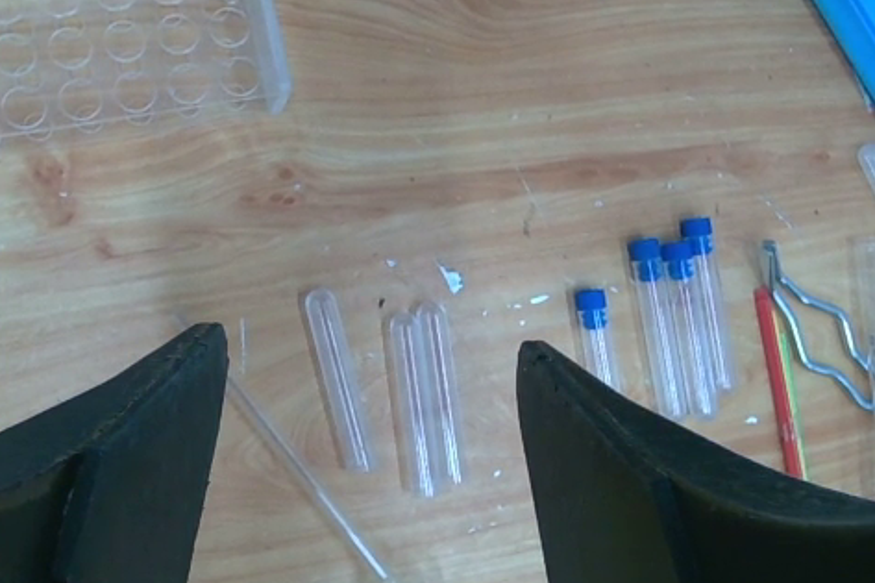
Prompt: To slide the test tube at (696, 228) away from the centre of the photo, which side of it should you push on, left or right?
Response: left

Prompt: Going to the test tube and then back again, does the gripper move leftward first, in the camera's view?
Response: no

